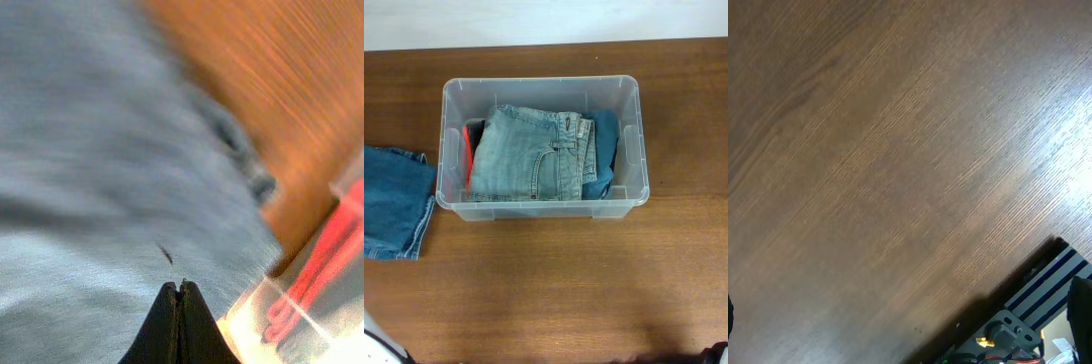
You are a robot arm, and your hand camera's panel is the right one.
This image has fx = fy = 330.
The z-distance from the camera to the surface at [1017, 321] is 39 cm.
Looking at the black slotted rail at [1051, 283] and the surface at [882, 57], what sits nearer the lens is the surface at [882, 57].
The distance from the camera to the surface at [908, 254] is 39 cm.
